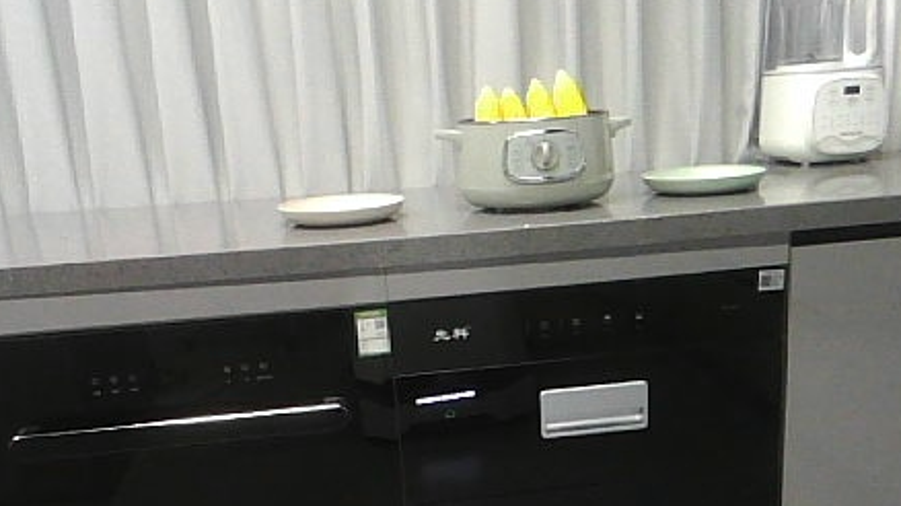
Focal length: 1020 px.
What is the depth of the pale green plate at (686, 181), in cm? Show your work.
Physical size ≈ 17.5 cm
Edge pixels: (644, 181), (760, 181)
Size in pixels = 760 - 644 = 116 px
Distance = focal length * physical size / size in pixels = 1020 * 17.5 / 116 = 153.9 cm
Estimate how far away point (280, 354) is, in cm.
139.1
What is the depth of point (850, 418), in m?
1.559
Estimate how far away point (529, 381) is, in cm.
145.5
